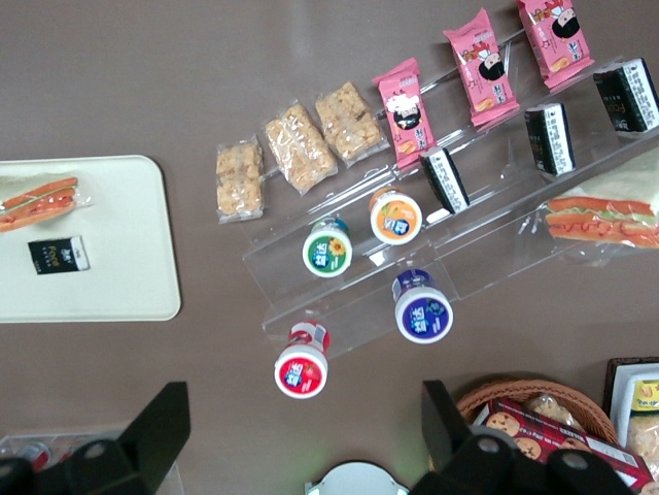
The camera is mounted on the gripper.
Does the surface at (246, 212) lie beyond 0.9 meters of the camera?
no
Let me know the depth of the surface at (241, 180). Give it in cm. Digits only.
55
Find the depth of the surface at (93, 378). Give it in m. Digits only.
0.70
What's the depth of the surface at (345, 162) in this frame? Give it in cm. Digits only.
53
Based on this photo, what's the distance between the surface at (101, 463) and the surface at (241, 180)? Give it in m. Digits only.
0.48
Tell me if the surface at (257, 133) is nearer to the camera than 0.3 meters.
no
